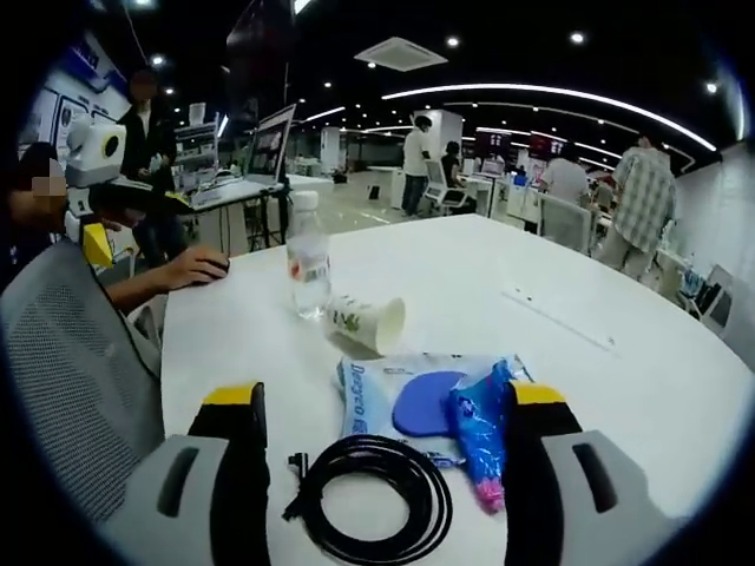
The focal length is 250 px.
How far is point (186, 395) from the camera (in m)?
0.199
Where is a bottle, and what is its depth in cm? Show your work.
Pixel: (308, 256)
Opposite edges: (288, 255), (327, 253)
Apparent span = sqrt((327 - 288)^2 + (255 - 253)^2) = 39 px
True span ≈ 5.1 cm
Depth = focal length * true span / apparent span = 250 * 5.1 / 39 = 32.7 cm
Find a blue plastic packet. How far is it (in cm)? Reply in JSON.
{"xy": [476, 400], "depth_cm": 20.3}
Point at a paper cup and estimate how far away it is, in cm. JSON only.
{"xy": [371, 324], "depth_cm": 27.1}
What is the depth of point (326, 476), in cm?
14.4
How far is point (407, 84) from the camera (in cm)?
417.8
